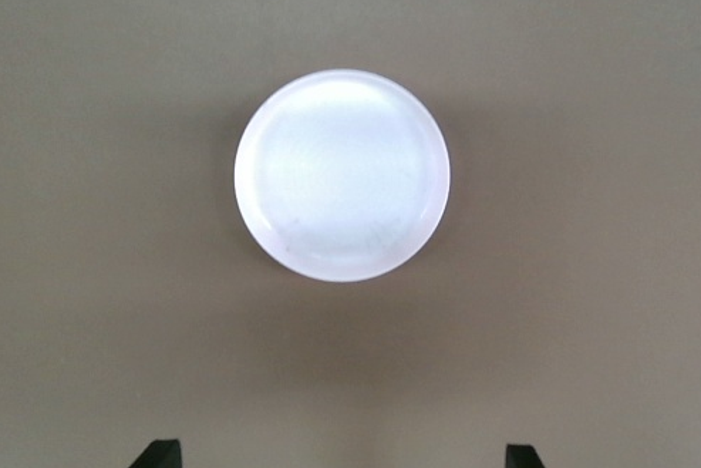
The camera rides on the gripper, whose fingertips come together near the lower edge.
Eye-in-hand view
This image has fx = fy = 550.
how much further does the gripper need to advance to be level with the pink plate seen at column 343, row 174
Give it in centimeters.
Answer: approximately 33.9 cm
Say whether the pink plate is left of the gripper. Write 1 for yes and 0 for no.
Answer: 1
